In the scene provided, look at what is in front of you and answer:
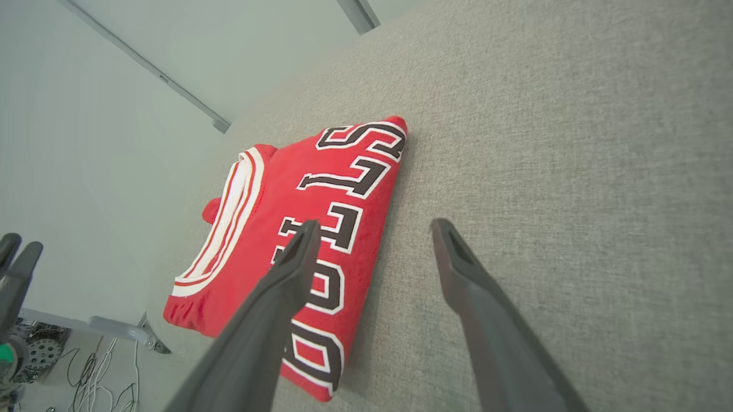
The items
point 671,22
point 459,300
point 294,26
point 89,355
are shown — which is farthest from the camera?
point 89,355

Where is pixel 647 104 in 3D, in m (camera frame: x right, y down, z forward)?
(0.123, -0.043, 0.119)

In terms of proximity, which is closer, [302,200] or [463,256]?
[463,256]

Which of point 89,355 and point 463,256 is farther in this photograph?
point 89,355

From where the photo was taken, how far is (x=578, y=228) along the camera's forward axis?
115 mm

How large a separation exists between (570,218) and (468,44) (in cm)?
16.7

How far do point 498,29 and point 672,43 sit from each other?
11.0 centimetres

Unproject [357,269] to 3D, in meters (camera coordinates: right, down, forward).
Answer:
(-0.005, 0.035, 0.150)

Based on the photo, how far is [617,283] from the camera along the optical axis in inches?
3.97

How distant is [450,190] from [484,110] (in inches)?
2.27

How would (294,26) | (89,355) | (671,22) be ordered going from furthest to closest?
(89,355), (294,26), (671,22)

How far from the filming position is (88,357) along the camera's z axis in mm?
1167

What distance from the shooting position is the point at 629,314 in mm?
96

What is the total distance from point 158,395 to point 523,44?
1.10 meters

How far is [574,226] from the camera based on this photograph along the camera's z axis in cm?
11.6

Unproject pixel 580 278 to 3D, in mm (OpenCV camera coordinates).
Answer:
(83, 30, 108)

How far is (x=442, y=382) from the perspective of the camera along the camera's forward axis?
0.13 meters

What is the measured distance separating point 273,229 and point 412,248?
3.73 inches

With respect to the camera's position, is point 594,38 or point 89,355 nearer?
point 594,38

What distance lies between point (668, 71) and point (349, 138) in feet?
0.53

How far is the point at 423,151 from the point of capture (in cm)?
18.9

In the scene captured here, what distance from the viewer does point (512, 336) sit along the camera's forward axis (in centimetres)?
6.4

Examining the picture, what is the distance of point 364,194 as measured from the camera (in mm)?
161
